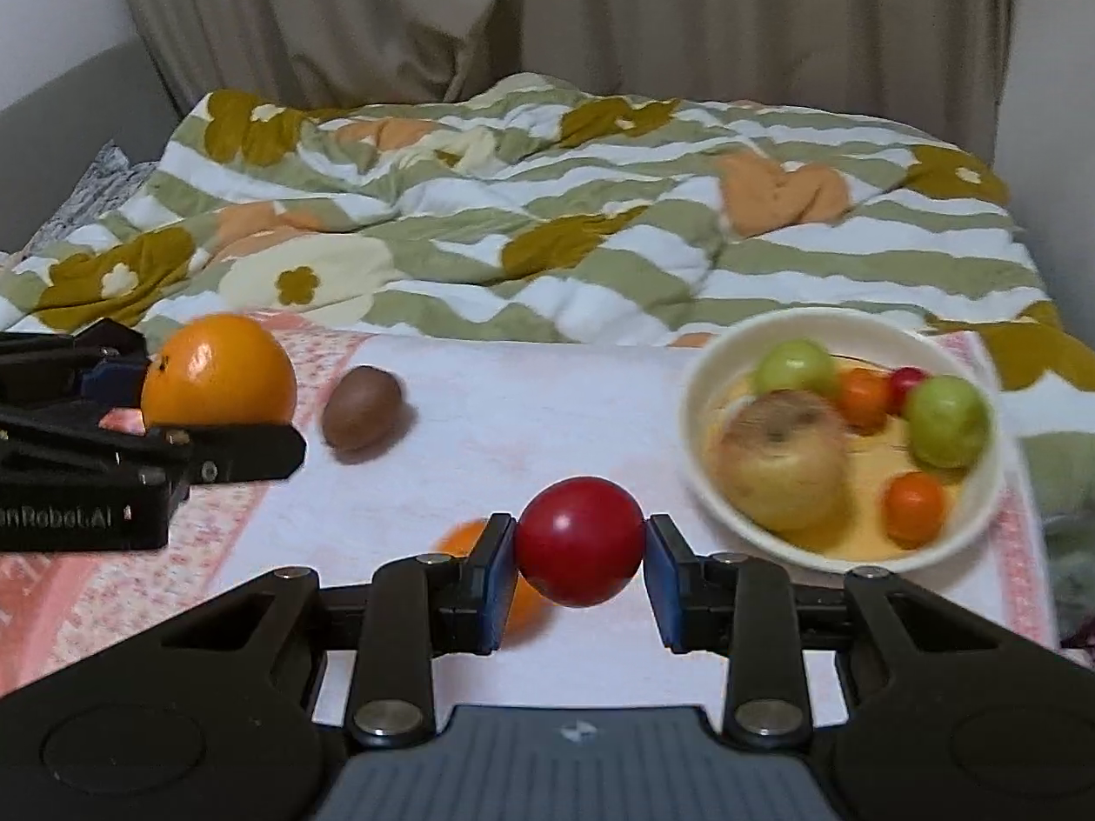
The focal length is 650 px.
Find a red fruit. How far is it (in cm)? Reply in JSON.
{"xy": [578, 541], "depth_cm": 12.9}
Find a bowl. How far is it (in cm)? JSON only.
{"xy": [850, 333], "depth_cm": 41.0}
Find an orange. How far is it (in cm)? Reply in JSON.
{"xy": [221, 372], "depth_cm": 17.3}
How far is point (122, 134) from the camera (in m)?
1.302
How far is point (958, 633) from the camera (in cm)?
7.1
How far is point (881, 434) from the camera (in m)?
0.366
